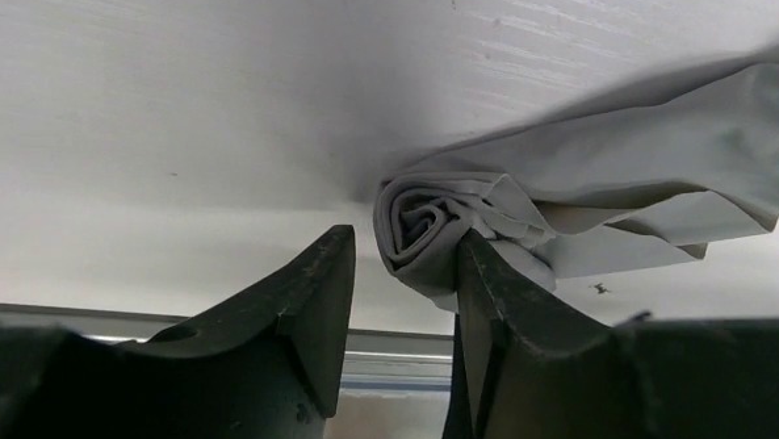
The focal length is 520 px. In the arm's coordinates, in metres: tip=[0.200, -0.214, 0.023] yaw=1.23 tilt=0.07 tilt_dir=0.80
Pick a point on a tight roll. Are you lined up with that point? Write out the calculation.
Tight roll: pixel (426, 225)
Spot straight below the gripper: (402, 235)
Gap right in the picture ≈ 0.007 m
Gap up in the picture ≈ 0.007 m
Picture right, in the arm's axes = (cos(yaw), sin(yaw)) = (cos(1.23), sin(1.23)) = (0.334, 0.942)
Picture up, in the arm's axes = (-sin(yaw), cos(yaw)) = (-0.942, 0.334)
Move = gap right * picture right + gap up * picture up = 0.007 * (0.334, 0.942) + 0.007 * (-0.942, 0.334) = (-0.004, 0.009) m
Goal = tip + move = (0.200, -0.214) + (-0.004, 0.009) = (0.196, -0.205) m
Distance to move = sqrt((-0.004)^2 + 0.009^2) = 0.010 m
Lined up (within 0.02 m)? 0.010 < 0.02, so yes
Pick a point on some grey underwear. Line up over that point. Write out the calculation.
Grey underwear: pixel (656, 151)
Spot straight below the gripper: (402, 235)
Gap right in the picture ≈ 0.067 m
Gap up in the picture ≈ 0.027 m
Picture right, in the arm's axes = (cos(yaw), sin(yaw)) = (cos(1.23), sin(1.23)) = (0.334, 0.942)
Picture up, in the arm's axes = (-sin(yaw), cos(yaw)) = (-0.942, 0.334)
Move = gap right * picture right + gap up * picture up = 0.067 * (0.334, 0.942) + 0.027 * (-0.942, 0.334) = (-0.003, 0.072) m
Goal = tip + move = (0.200, -0.214) + (-0.003, 0.072) = (0.197, -0.142) m
Distance to move = sqrt((-0.003)^2 + 0.072^2) = 0.072 m
Lined up to begin with (within 0.02 m)? 0.072 >= 0.02, so no
